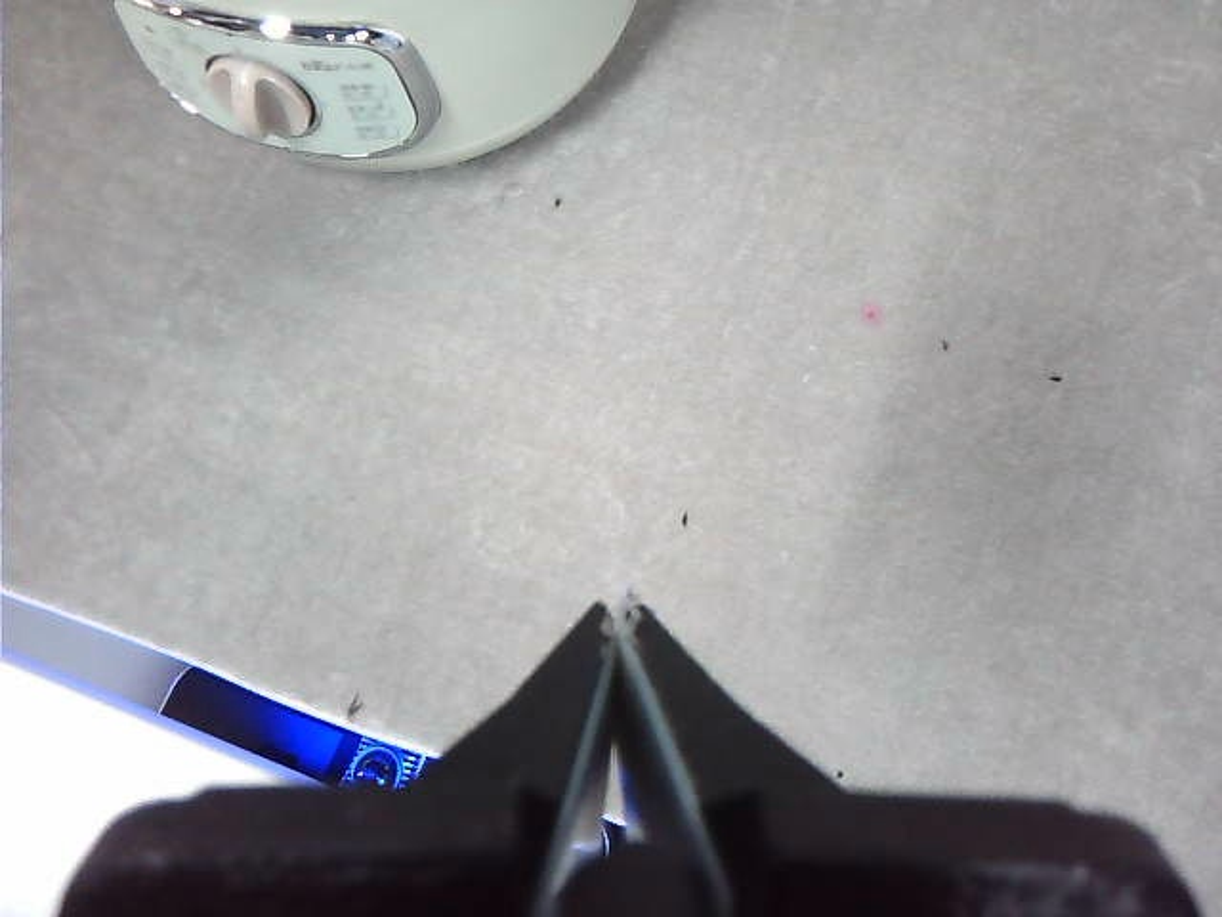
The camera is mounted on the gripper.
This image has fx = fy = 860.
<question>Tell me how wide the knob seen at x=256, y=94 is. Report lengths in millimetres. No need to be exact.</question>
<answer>Somewhere near 37 mm.</answer>
